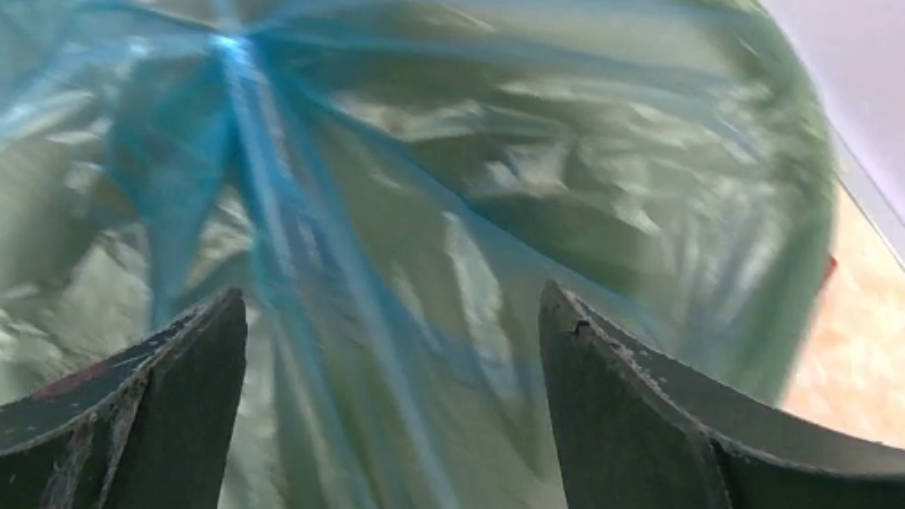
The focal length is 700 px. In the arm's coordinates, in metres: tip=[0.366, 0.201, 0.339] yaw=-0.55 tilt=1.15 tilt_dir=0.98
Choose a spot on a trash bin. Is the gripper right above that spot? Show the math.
Trash bin: pixel (314, 43)
Going straight down, the gripper lands at: (377, 325)
Error right in the picture: about -0.021 m
Error up in the picture: about 0.081 m
Picture right, in the arm's axes = (cos(yaw), sin(yaw)) = (cos(-0.55), sin(-0.55)) = (0.853, -0.523)
Picture up, in the arm's axes = (-sin(yaw), cos(yaw)) = (0.523, 0.853)
Move = error right * picture right + error up * picture up = -0.021 * (0.853, -0.523) + 0.081 * (0.523, 0.853) = (0.024, 0.080) m
Target = tip + move = (0.366, 0.201) + (0.024, 0.080) = (0.390, 0.281) m
Length of the move = sqrt(0.024^2 + 0.080^2) = 0.084 m
Lined up (within 0.02 m)? 0.084 >= 0.02, so no
